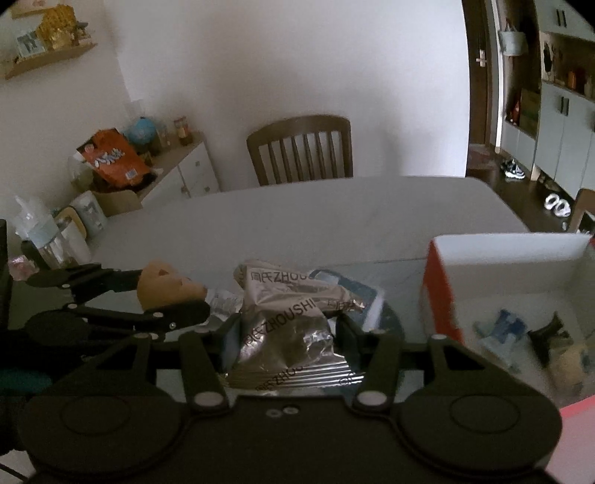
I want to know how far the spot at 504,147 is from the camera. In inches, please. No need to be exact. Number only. 77
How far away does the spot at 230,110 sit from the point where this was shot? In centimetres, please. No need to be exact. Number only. 106
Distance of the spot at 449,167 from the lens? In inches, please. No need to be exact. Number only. 44
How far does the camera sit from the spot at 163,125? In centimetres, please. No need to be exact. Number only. 111
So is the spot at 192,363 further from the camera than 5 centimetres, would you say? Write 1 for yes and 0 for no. 1
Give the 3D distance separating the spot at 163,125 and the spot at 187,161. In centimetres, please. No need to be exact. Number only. 31
